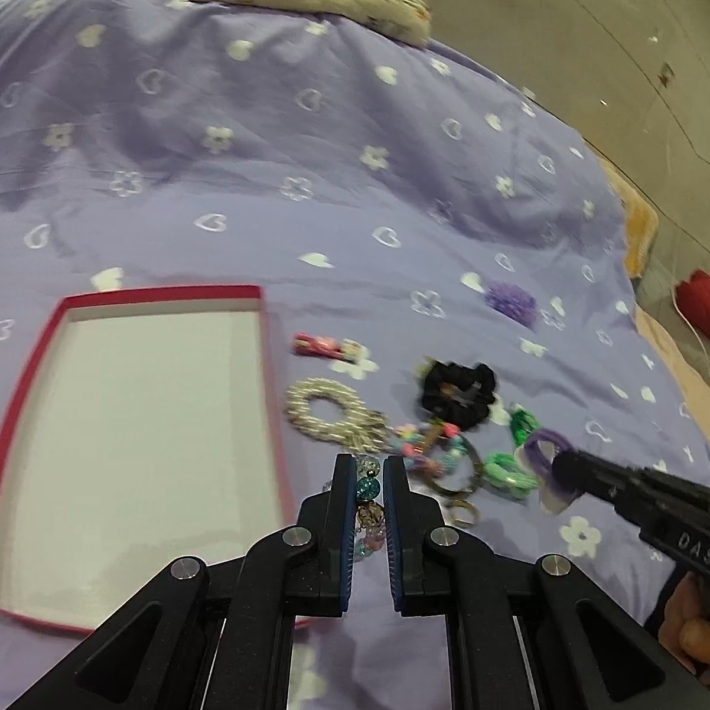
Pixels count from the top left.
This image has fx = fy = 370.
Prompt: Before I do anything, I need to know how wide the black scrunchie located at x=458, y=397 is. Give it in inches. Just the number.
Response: 2.1

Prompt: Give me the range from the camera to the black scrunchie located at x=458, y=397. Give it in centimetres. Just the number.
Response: 32.5

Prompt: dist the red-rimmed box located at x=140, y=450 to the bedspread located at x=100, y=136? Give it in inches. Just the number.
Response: 16.8

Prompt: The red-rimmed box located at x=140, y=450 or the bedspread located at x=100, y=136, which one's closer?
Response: red-rimmed box

